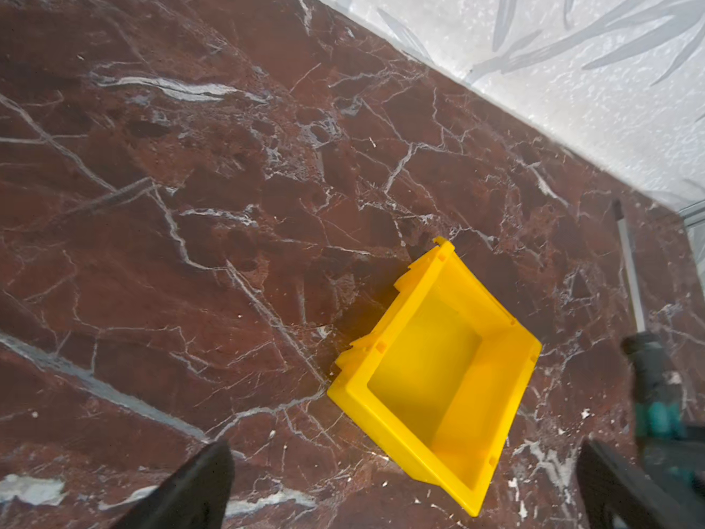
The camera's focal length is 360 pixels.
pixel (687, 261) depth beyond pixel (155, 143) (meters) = 0.315
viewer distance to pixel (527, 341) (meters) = 0.308
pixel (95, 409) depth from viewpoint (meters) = 0.245
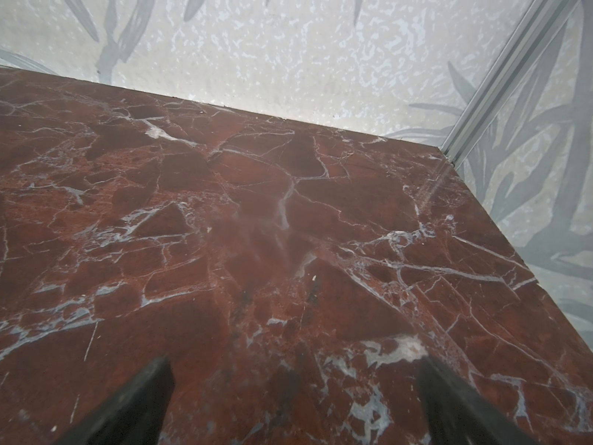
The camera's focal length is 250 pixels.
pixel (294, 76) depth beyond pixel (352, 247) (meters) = 0.160
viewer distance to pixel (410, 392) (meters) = 0.170
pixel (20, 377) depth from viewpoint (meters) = 0.135
